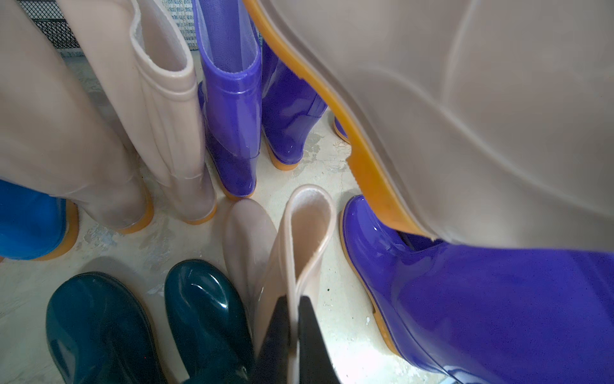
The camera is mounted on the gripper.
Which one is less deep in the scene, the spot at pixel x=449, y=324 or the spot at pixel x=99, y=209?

the spot at pixel x=449, y=324

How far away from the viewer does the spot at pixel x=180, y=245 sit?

0.328 m

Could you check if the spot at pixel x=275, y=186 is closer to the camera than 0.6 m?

yes

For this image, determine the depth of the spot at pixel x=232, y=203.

0.371 m

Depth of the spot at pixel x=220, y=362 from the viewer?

0.227 m

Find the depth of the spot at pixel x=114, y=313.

0.239 m

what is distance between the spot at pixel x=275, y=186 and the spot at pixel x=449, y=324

0.299 m

